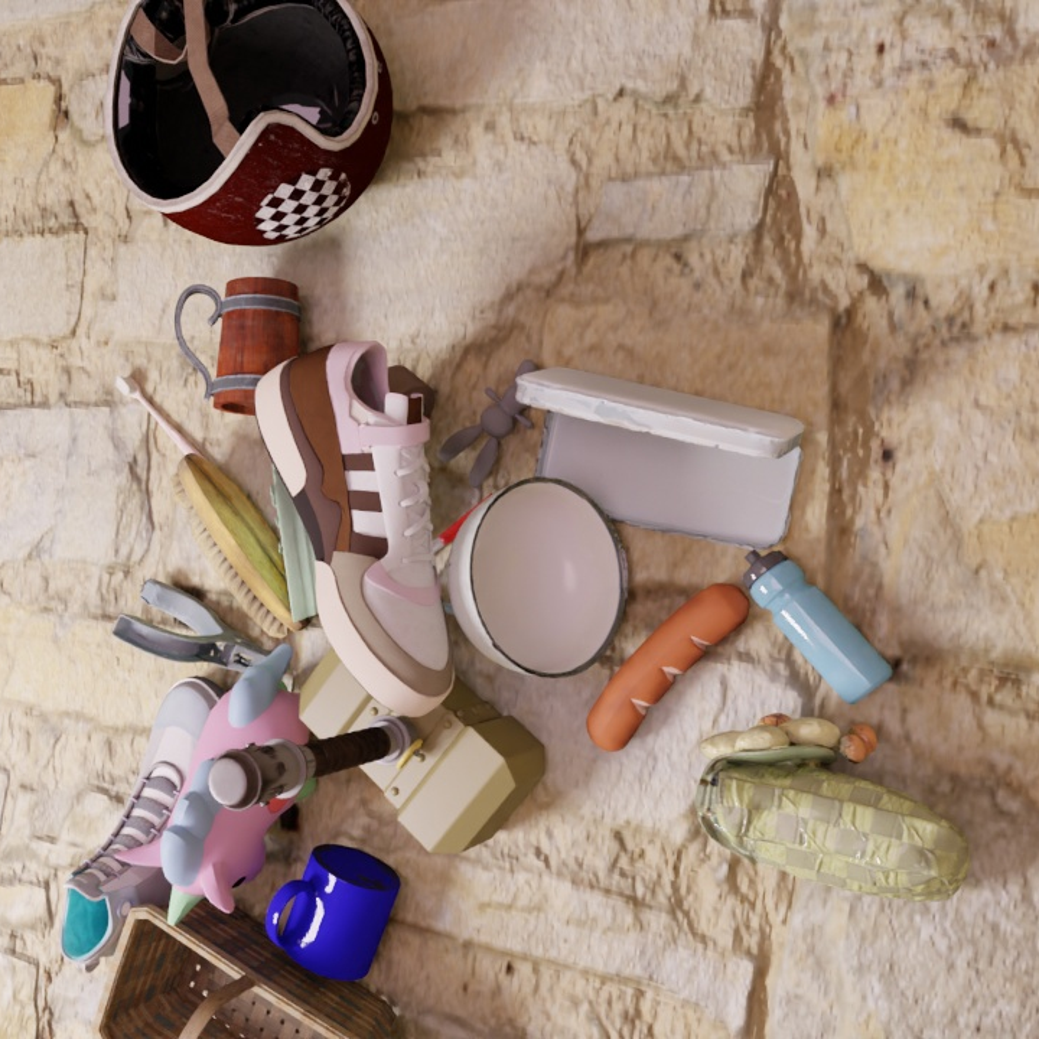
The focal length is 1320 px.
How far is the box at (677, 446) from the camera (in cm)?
99.4
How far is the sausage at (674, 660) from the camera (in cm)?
101.6
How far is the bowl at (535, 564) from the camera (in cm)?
102.8
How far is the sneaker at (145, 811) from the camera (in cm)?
117.9
